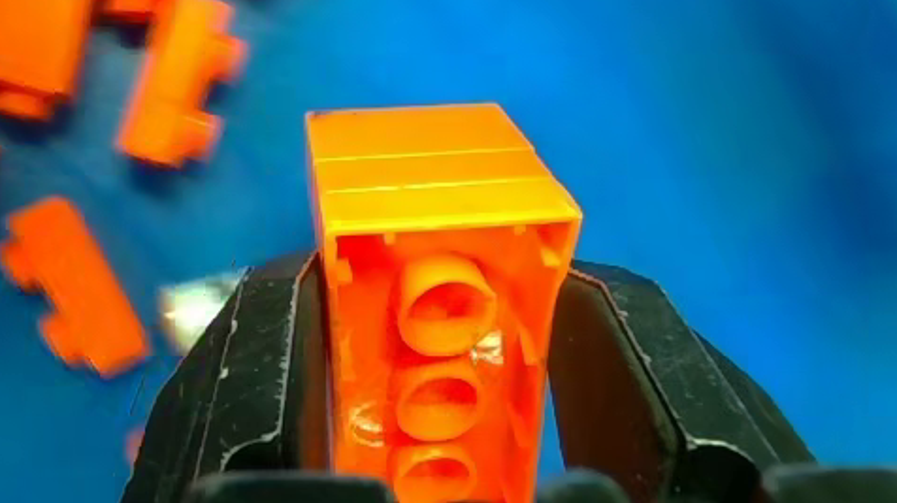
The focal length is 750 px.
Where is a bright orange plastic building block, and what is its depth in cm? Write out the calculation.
Location: (53, 257)
Opposite edges: (23, 209), (117, 374)
Size in pixels = √((117 - 23)² + (374 - 209)²) = 190 px
True size ≈ 3.5 cm
Distance = focal length · true size / size in pixels = 750 · 3.5 / 190 = 13.8 cm
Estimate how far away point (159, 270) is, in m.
0.147
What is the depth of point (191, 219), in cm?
14.8
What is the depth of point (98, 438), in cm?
14.7
